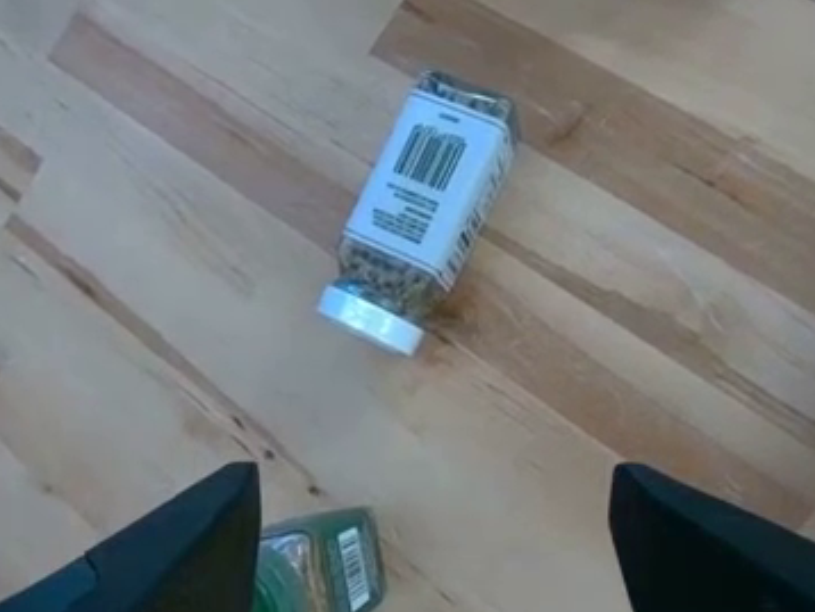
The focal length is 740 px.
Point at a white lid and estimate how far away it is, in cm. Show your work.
Position in the image: (381, 326)
Edges: (322, 296), (417, 345)
Size in the image = sqrt((417 - 322)^2 + (345 - 296)^2) = 107 px
Real size: about 4.3 cm
Distance from the camera = focal length * real size / size in the image = 740 * 4.3 / 107 = 29.7 cm
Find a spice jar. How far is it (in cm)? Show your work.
Position in the image: (445, 158)
Edges: (360, 332), (481, 90)
Size in the image = sqrt((481 - 360)^2 + (332 - 90)^2) = 271 px
Real size: about 10.5 cm
Distance from the camera = focal length * real size / size in the image = 740 * 10.5 / 271 = 28.7 cm
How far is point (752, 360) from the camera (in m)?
0.29
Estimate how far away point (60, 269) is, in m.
0.38
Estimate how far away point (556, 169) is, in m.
0.31
